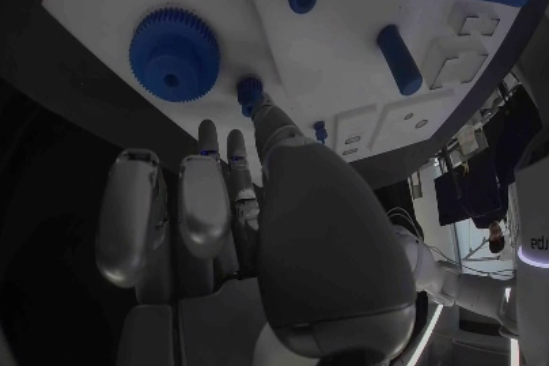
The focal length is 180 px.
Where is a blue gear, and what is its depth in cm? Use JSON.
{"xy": [173, 51], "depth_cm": 8.8}
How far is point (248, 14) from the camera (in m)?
0.096
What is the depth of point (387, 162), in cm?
40.3
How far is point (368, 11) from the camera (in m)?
0.086
